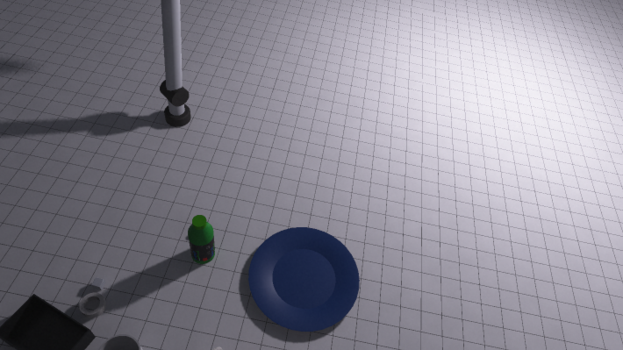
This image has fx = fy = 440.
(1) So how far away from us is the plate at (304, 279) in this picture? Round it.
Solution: about 105 centimeters
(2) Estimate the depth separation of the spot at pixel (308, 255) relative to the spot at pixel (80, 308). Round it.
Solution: about 16 centimeters
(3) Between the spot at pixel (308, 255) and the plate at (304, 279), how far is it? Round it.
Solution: about 6 centimeters
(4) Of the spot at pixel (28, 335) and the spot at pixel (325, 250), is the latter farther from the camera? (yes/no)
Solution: yes
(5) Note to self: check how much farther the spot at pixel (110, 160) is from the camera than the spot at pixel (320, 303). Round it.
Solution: about 17 centimeters
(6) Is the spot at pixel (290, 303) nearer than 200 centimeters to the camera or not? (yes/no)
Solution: yes
